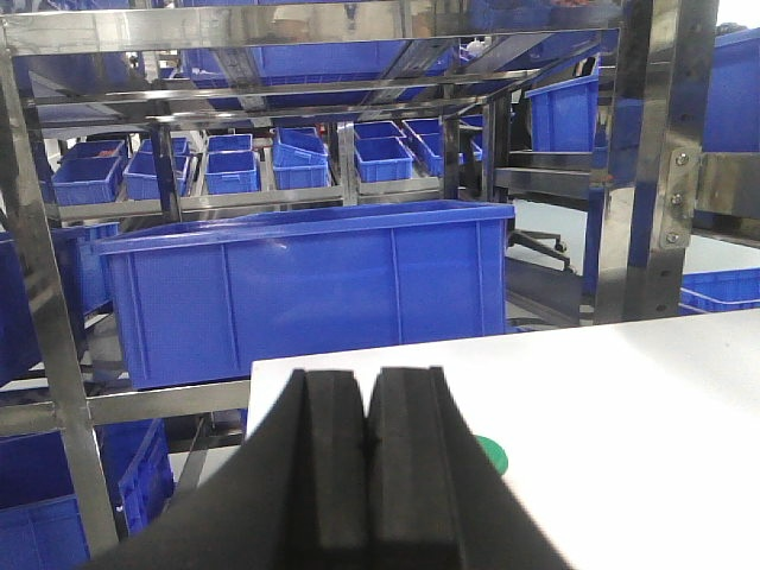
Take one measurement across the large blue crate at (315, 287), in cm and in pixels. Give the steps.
Actual span: about 44.0 cm
Edge pixels: (116, 312), (504, 265)
Span in the image = sqrt((504 - 116)^2 + (312 - 265)^2) = 391 px
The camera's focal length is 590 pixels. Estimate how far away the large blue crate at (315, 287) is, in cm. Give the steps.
Depth = focal length * actual span / span in the image = 590 * 44.0 / 391 = 66.4 cm
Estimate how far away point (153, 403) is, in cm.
66.5
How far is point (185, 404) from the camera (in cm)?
67.0
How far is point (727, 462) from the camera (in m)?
0.42
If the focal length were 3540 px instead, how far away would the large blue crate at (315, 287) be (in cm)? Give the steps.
Depth = focal length * actual span / span in the image = 3540 * 44.0 / 391 = 398.4 cm
